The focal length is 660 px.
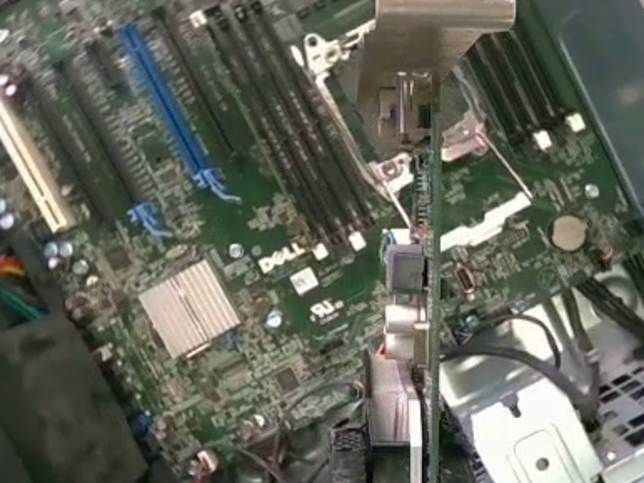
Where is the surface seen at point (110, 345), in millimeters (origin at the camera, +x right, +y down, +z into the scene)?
(-120, 59, 382)

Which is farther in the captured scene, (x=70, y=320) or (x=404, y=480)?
(x=70, y=320)

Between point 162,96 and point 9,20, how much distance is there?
0.10m

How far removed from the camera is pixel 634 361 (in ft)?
1.26

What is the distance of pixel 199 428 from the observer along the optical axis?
0.38 meters

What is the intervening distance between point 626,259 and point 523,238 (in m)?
0.07

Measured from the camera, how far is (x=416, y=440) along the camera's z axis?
0.13 meters

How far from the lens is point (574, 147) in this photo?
1.193 feet

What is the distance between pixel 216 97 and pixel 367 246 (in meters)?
0.12

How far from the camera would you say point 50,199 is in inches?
14.31

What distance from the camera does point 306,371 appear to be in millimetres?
379

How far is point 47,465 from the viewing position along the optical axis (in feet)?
0.93

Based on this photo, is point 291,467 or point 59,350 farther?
point 291,467

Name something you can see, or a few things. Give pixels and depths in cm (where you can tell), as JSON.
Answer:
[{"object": "motherboard", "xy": [236, 229], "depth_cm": 37.5}, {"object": "gpu", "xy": [414, 343]}]

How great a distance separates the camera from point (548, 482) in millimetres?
294

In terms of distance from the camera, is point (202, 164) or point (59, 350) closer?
point (59, 350)

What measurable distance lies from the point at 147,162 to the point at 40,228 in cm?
6.9

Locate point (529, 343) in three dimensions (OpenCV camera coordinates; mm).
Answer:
(123, 60, 381)
